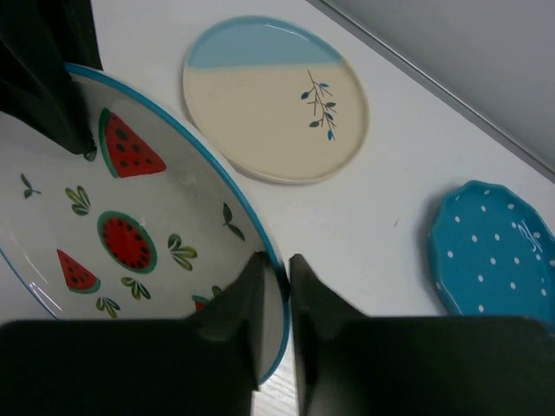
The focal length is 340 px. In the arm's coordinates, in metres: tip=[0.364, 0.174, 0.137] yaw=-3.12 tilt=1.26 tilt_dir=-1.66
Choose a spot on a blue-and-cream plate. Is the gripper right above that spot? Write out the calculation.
Blue-and-cream plate: pixel (272, 94)
Where the gripper would land: (277, 261)
Error right in the image ≈ 0.039 m
Error up in the image ≈ 0.221 m
Image right, in the arm's axes = (cos(yaw), sin(yaw)) = (cos(-3.12), sin(-3.12)) = (-1.000, -0.022)
Image up, in the arm's axes = (-sin(yaw), cos(yaw)) = (0.022, -1.000)
Move = error right × image right + error up × image up = 0.039 × (-1.000, -0.022) + 0.221 × (0.022, -1.000) = (-0.034, -0.222) m
Target = tip + move = (0.364, 0.174) + (-0.034, -0.222) = (0.330, -0.048) m
Length of the move = √((-0.034)² + (-0.222)²) = 0.225 m
Lined up (within 0.02 m)? 0.225 ≥ 0.02, so no
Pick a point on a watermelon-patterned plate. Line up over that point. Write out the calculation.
Watermelon-patterned plate: pixel (137, 229)
Where the gripper would land: (277, 261)
Error right in the image ≈ -0.064 m
Error up in the image ≈ 0.026 m
Image right, in the arm's axes = (cos(yaw), sin(yaw)) = (cos(-3.12), sin(-3.12)) = (-1.000, -0.022)
Image up, in the arm's axes = (-sin(yaw), cos(yaw)) = (0.022, -1.000)
Move = error right × image right + error up × image up = -0.064 × (-1.000, -0.022) + 0.026 × (0.022, -1.000) = (0.065, -0.025) m
Target = tip + move = (0.364, 0.174) + (0.065, -0.025) = (0.429, 0.149) m
Length of the move = √(0.065² + (-0.025)²) = 0.070 m
Lined up already (within 0.02 m)? 0.070 ≥ 0.02, so no
